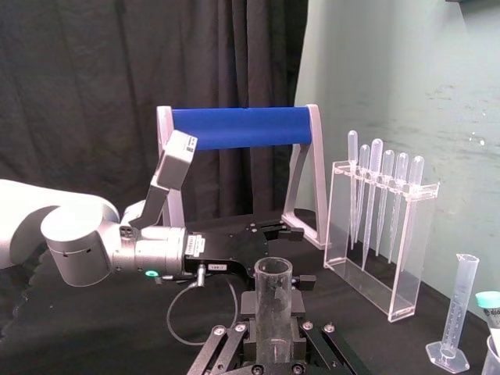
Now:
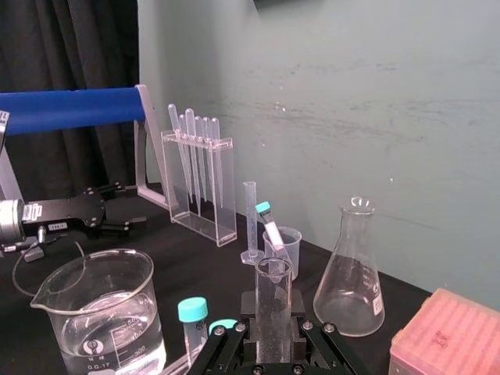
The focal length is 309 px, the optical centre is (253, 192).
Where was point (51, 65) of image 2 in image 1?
[221, 80]
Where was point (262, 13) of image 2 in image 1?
[472, 18]
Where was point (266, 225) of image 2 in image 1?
[493, 329]
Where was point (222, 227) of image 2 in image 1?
[399, 298]
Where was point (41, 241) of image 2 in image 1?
[200, 283]
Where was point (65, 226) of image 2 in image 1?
[224, 268]
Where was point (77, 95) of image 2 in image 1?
[249, 114]
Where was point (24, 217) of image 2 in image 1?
[187, 251]
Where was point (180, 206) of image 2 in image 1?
[334, 248]
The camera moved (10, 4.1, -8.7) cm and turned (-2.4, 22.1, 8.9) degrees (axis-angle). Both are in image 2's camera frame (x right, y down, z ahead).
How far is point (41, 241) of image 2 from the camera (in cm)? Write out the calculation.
Match in image 1: (200, 283)
Lens distortion: small
With the camera's turn undone = (200, 283) rotated by (2.4, -22.1, -8.9) degrees = (81, 299)
Parallax in y = 299 - 241 = 58 px
Pixels from centre = 299 - 192 = 107 px
Depth = (focal length * move down - pixels from centre * move ahead) / parallax = (309 * 4.1 - 107 * (-8.7)) / 58 = (1266.9 - (-930.9)) / 58 = 2197.8 / 58 = 37.9 cm
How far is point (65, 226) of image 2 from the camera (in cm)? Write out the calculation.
Match in image 1: (224, 268)
Lens distortion: small
With the camera's turn undone = (224, 268) rotated by (2.4, -22.1, -8.9) degrees = (107, 276)
Parallax in y = 276 - 226 = 50 px
Pixels from centre = 276 - 192 = 84 px
Depth = (focal length * move down - pixels from centre * move ahead) / parallax = (309 * 4.1 - 84 * (-8.7)) / 50 = (1266.9 - (-730.8)) / 50 = 1997.7 / 50 = 40.0 cm
